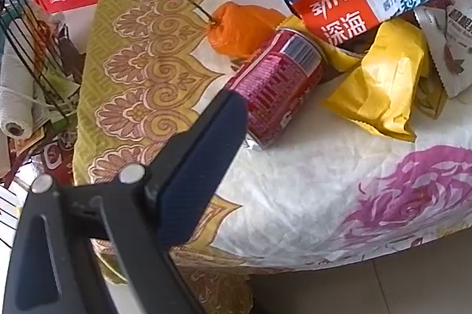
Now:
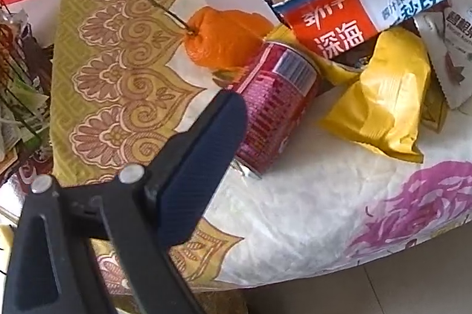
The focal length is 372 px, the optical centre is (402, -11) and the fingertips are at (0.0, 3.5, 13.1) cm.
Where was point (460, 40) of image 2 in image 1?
[461, 35]
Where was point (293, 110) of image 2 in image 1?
[296, 87]
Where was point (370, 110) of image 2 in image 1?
[369, 93]
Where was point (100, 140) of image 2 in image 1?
[123, 116]
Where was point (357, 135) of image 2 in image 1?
[355, 114]
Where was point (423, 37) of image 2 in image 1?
[422, 29]
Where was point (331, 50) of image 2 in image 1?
[336, 37]
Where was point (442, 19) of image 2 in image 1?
[445, 16]
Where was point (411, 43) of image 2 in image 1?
[409, 32]
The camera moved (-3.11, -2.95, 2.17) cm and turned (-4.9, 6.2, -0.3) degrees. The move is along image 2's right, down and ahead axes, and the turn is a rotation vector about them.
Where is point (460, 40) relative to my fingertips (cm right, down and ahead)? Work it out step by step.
In image 1: (461, 35)
Lens distortion: small
With the camera's turn undone = (461, 35) rotated by (4.9, -6.2, 0.3) degrees = (420, 3)
Parallax in x = 420 - 460 = -40 px
Pixels from centre = 420 - 402 = 18 px
Depth = (focal length · move right - pixels from centre · move ahead) / parallax = (372 · (-3.11) - 18 · 2.17) / (-40) = (-1156.92 - 39.06) / (-40) = -1195.98 / (-40) = 29.9 cm
Right of the camera = (x - centre x) · depth / focal length = (460 - 402) · 29.9 / 372 = 4.7 cm
Down from the camera = (y - centre y) · depth / focal length = (40 - (-11)) · 29.9 / 372 = 4.1 cm
From the fingertips = (right, down, depth) - fingertips = (4.7, 4.1, 29.9) - (0.0, 3.5, 13.1) = (4.7, 0.6, 16.8) cm
Between the fingers? no
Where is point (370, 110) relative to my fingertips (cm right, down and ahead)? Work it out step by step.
In image 1: (369, 93)
Lens distortion: small
With the camera's turn undone = (369, 93) rotated by (4.9, -6.2, 0.3) degrees = (328, 60)
Parallax in y = 60 - 110 = -50 px
Pixels from centre = 60 - (-11) = 71 px
Depth = (focal length · move down - pixels from centre · move ahead) / parallax = (372 · (-2.95) - 71 · 2.17) / (-50) = (-1097.4 - 154.07) / (-50) = -1251.47 / (-50) = 25.0 cm
Right of the camera ≈ -2.2 cm
Down from the camera ≈ 8.5 cm
From the fingertips = (right, down, depth) - fingertips = (-2.2, 8.5, 25.0) - (0.0, 3.5, 13.1) = (-2.2, 5.0, 11.9) cm
Between the fingers? no
